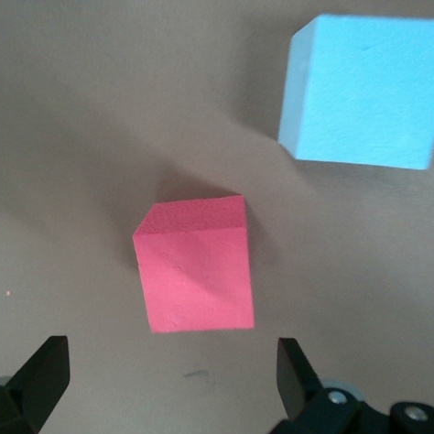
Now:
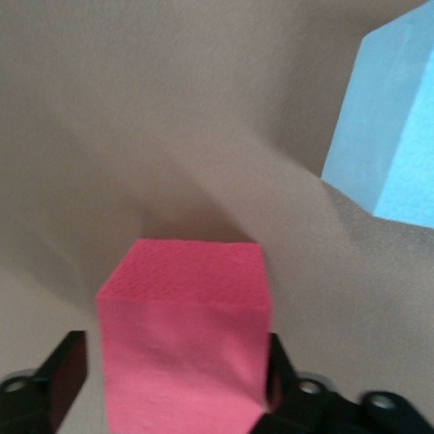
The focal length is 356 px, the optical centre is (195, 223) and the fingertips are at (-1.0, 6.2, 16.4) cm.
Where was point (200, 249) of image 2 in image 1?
[199, 203]
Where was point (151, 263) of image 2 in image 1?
[165, 215]
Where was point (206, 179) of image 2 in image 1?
[196, 153]
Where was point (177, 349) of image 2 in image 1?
[189, 265]
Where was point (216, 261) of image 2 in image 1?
[211, 208]
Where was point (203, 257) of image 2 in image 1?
[202, 207]
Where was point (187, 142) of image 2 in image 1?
[178, 127]
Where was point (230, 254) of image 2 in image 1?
[220, 204]
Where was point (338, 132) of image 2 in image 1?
[283, 107]
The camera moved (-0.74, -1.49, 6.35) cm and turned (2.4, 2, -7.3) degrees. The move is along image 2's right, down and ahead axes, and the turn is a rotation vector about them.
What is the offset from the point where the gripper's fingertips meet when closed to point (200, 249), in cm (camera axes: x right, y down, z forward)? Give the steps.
Same point in image 1: (199, 203)
Lens distortion: small
With the camera's turn undone = (199, 203) rotated by (-2.4, -2, 7.3) degrees = (188, 218)
Shift in y = 218 − 249 = -31 px
Pixels from centre = 218 − 223 = -5 px
Depth = (focal length × move down − pixels from centre × move ahead) ÷ shift = (356 × (-1.49) − (-5) × 6.35) ÷ (-31) = (-530.44 − (-31.75)) ÷ (-31) = -498.69 ÷ (-31) = 16.1 cm
Right of the camera = (x − centre x) × depth ÷ focal length = (200 − 195) × 16.1 ÷ 356 = 0.2 cm
Down from the camera = (y − centre y) × depth ÷ focal length = (249 − 223) × 16.1 ÷ 356 = 1.2 cm
From the fingertips = (right, down, depth) − fingertips = (0.2, 1.2, 16.1) − (-1.0, 6.2, 16.4) = (1.2, -5.0, -0.3) cm
Between the fingers? no
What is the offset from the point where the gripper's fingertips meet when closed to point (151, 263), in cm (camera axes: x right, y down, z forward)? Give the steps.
Same point in image 1: (165, 215)
Lens distortion: small
With the camera's turn undone = (165, 215) rotated by (-2.4, -2, 7.3) degrees = (153, 225)
Shift in y = 225 − 263 = -38 px
Pixels from centre = 225 − 223 = 2 px
Depth = (focal length × move down − pixels from centre × move ahead) ÷ shift = (356 × (-1.49) − 2 × 6.35) ÷ (-38) = (-530.44 − 12.7) ÷ (-38) = -543.14 ÷ (-38) = 14.3 cm
Right of the camera = (x − centre x) × depth ÷ focal length = (151 − 195) × 14.3 ÷ 356 = -1.8 cm
Down from the camera = (y − centre y) × depth ÷ focal length = (263 − 223) × 14.3 ÷ 356 = 1.6 cm
From the fingertips = (right, down, depth) − fingertips = (-1.8, 1.6, 14.3) − (-1.0, 6.2, 16.4) = (-0.8, -4.6, -2.1) cm
Between the fingers? no
